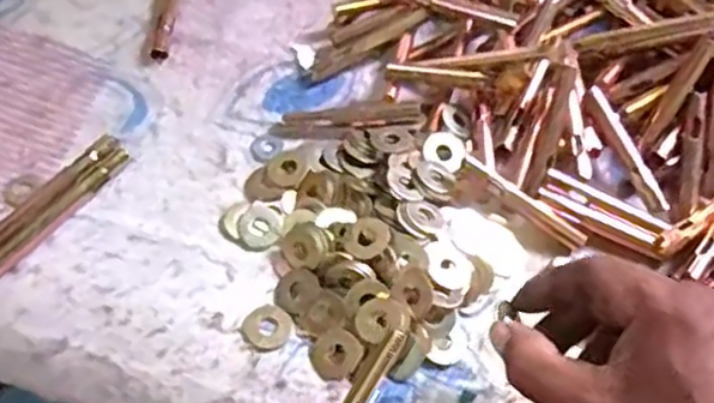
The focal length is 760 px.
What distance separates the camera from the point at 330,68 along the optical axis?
18.88 inches

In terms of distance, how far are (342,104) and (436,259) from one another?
125 millimetres

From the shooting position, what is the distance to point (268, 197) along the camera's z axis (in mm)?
441

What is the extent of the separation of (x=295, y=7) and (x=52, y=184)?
20.2 cm

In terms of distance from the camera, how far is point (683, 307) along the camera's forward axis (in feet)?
0.939

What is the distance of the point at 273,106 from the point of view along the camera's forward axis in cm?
47.5

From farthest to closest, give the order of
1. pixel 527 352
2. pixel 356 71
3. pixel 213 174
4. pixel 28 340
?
1. pixel 356 71
2. pixel 213 174
3. pixel 28 340
4. pixel 527 352

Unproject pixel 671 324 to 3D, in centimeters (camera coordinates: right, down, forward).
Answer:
(11.8, 4.6, 28.4)

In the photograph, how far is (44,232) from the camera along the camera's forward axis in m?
0.414

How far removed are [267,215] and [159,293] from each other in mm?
74

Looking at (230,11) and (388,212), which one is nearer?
(388,212)

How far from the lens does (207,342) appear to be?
1.288 feet

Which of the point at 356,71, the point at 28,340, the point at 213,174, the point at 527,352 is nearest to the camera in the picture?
the point at 527,352

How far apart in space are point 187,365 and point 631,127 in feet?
0.970

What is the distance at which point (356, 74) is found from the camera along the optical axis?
0.490 m

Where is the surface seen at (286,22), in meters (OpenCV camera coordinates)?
(-0.047, -0.121, 0.513)

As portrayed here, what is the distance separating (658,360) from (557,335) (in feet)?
0.255

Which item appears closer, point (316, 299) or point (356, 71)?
point (316, 299)

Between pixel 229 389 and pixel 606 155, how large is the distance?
265 millimetres

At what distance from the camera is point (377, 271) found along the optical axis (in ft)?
1.309

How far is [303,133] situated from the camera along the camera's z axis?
0.464 meters

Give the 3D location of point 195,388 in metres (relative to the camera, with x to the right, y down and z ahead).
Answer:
(-0.082, 0.094, 0.384)

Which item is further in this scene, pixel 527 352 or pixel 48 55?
pixel 48 55
